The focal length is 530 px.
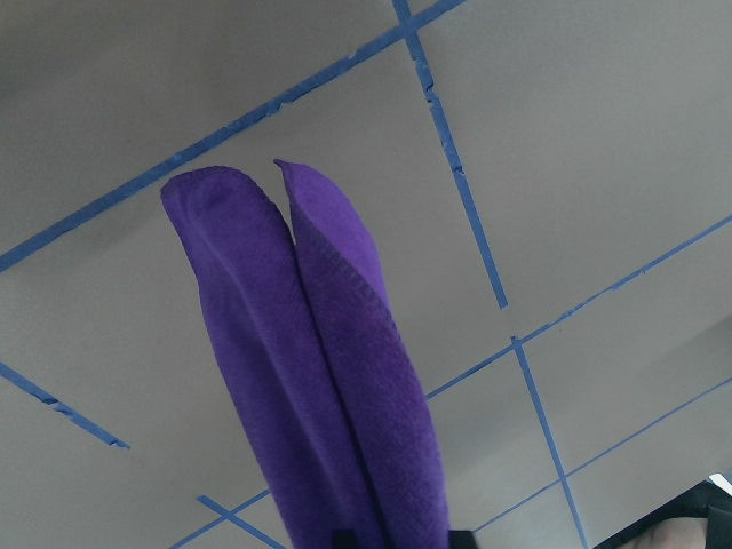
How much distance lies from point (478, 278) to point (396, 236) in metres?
0.12

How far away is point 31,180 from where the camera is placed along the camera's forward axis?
34.7 centimetres

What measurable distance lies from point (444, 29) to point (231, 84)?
0.16m

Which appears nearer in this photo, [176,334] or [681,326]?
[176,334]

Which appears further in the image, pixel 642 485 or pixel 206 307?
pixel 642 485

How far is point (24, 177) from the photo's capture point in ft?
1.13

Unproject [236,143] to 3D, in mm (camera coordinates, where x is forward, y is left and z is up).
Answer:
(380, 93, 96)

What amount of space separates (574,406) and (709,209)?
32.5cm

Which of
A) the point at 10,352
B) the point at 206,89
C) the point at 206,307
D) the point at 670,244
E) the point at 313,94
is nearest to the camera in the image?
the point at 206,307

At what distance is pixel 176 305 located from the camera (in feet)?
1.45

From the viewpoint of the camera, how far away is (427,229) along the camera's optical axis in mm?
489

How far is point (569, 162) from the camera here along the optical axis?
503 mm

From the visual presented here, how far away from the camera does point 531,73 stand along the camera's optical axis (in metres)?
0.43

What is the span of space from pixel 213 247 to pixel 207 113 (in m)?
0.19

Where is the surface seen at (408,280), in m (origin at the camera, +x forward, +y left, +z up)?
(0.518, -0.041, -0.003)

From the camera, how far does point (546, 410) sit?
75.3cm

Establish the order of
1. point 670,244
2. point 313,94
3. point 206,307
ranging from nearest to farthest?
1. point 206,307
2. point 313,94
3. point 670,244

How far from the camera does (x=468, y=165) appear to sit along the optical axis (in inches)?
18.25

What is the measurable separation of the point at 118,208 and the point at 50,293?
87 mm

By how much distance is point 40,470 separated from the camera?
0.49 meters

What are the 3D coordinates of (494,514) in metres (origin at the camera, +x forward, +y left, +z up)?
(0.899, -0.217, -0.400)

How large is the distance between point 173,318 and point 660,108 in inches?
19.13

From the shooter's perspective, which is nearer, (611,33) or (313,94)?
(313,94)
